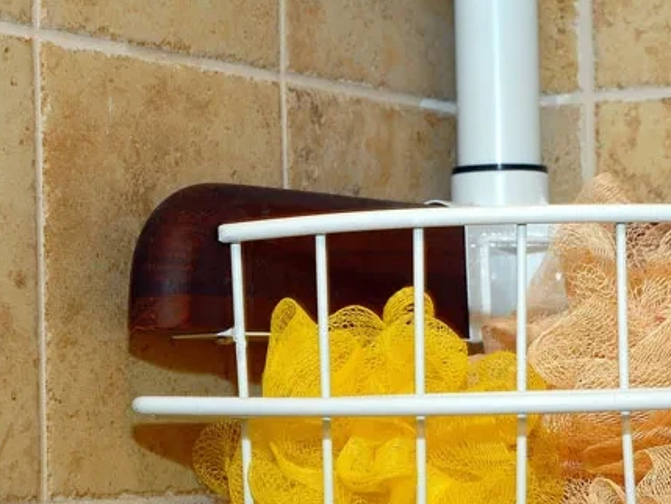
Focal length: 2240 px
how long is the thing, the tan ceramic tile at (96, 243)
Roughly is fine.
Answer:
Around 5 inches.
